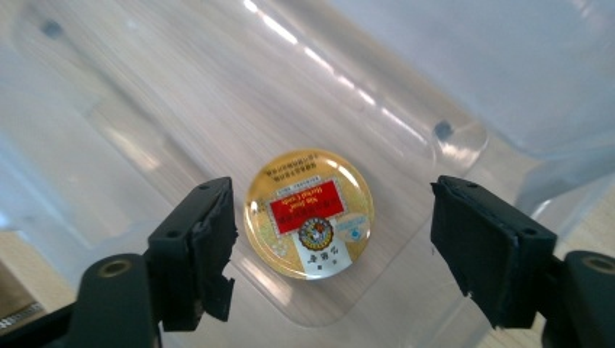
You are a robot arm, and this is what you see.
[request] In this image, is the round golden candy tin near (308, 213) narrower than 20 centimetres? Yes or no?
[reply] yes
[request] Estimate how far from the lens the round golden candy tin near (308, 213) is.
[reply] 16.6 centimetres
